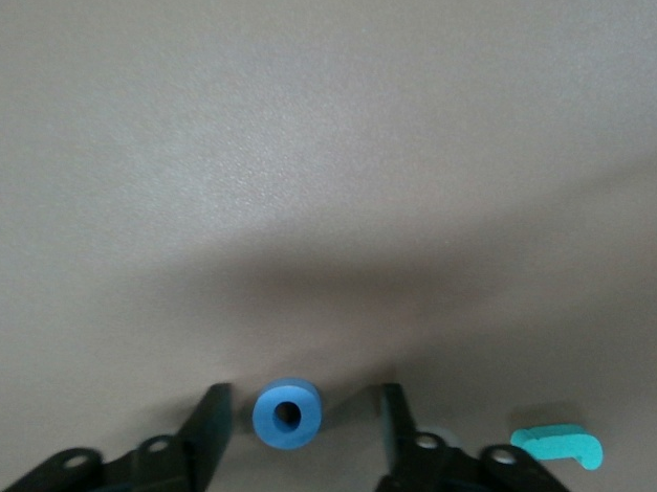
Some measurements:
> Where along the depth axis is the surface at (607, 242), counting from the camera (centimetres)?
15.7 centimetres.
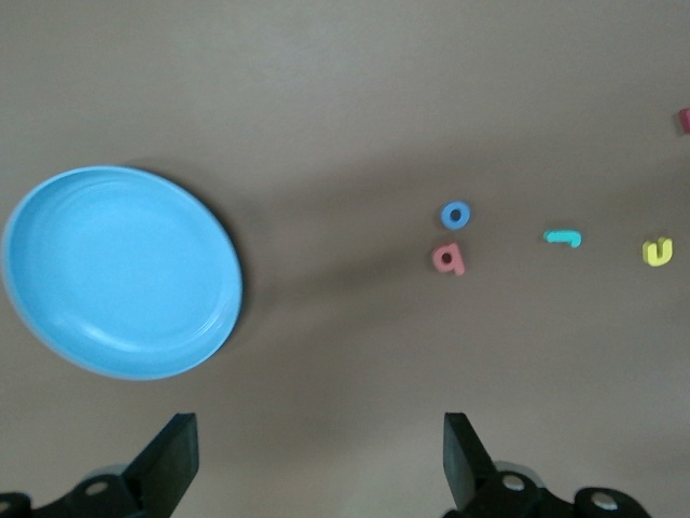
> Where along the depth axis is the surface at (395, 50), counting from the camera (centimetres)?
33.1 centimetres.
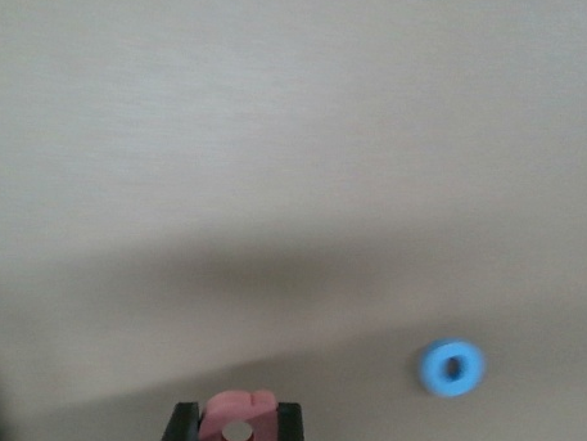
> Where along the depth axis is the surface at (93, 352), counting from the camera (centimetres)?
20.3 centimetres.
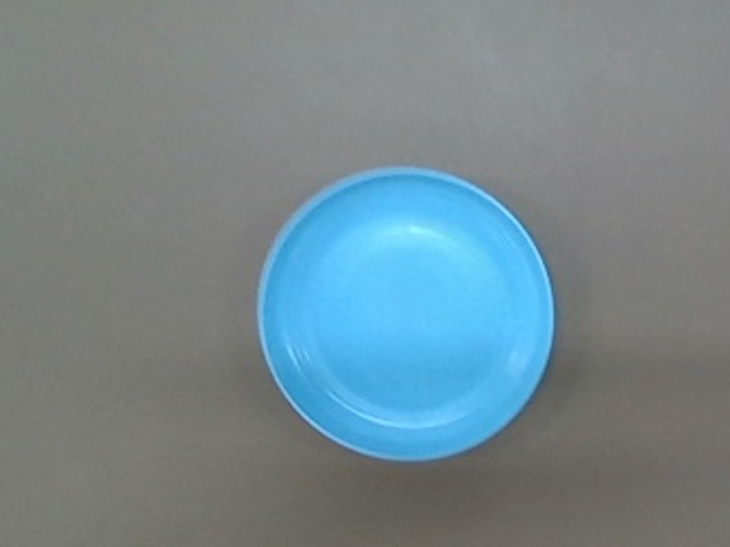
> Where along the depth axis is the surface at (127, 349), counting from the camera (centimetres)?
62.3 centimetres.
